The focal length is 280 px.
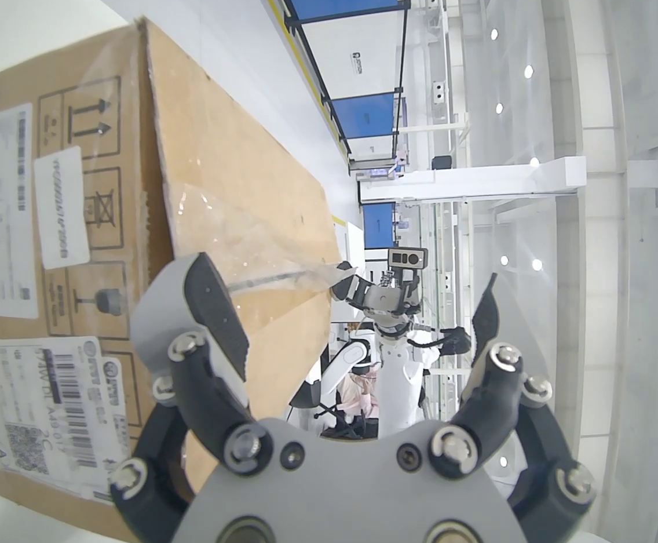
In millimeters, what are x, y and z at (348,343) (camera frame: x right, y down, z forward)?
(151, 539, 2072)

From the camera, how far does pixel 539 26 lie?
3.669 meters

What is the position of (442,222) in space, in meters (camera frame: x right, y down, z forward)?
(2.604, -1.116, 6.133)

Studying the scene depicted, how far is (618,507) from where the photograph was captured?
10.329 ft

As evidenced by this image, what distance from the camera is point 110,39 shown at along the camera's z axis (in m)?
0.108

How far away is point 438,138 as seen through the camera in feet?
17.867

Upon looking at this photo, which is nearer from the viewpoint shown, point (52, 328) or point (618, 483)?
point (52, 328)

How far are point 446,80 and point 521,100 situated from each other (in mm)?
1431

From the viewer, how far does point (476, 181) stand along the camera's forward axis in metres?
4.861

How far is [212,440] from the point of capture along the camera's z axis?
2.71 inches

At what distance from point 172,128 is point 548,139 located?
5.595m

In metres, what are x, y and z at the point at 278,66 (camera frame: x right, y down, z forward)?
(-0.440, -1.757, 2.288)

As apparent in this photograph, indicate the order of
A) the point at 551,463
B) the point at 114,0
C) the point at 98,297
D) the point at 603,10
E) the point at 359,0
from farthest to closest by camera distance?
1. the point at 603,10
2. the point at 359,0
3. the point at 114,0
4. the point at 98,297
5. the point at 551,463

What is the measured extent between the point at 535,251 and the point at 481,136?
2.468 meters

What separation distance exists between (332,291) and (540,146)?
216.84 inches

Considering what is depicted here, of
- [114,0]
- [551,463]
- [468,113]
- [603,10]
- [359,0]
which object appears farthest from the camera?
[468,113]

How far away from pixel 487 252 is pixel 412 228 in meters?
1.724

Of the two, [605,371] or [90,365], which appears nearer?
[90,365]

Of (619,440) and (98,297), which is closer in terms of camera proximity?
(98,297)

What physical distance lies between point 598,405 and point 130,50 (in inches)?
228.19

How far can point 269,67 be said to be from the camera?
2.122 m

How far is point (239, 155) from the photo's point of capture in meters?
0.173

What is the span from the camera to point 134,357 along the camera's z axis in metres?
0.115
